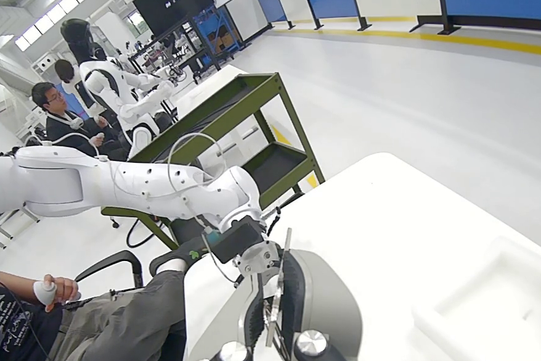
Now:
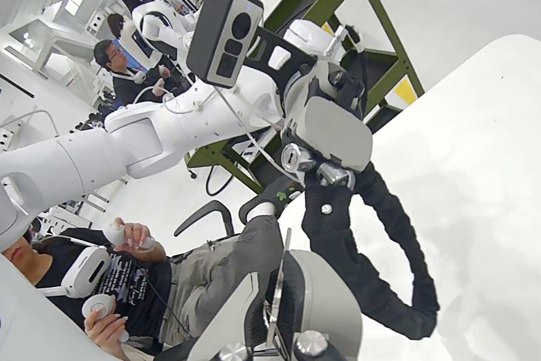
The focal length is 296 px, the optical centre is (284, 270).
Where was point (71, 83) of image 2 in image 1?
[2, 112]
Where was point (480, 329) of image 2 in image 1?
out of view
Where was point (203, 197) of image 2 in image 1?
[119, 247]
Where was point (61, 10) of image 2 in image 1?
[11, 43]
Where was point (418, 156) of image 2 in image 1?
[307, 235]
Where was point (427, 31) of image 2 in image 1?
[342, 139]
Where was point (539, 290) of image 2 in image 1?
[382, 351]
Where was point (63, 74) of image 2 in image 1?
out of view
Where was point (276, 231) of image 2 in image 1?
[181, 285]
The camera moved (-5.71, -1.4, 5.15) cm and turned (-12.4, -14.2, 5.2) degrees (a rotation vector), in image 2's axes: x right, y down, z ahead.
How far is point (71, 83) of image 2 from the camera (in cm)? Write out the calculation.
Match in image 1: (2, 112)
Lens distortion: too large to triangulate
Depth by eye: about 473.7 cm
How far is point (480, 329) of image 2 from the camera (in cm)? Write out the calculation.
Match in image 1: out of view, so can't triangulate
Depth by eye: about 36.1 cm
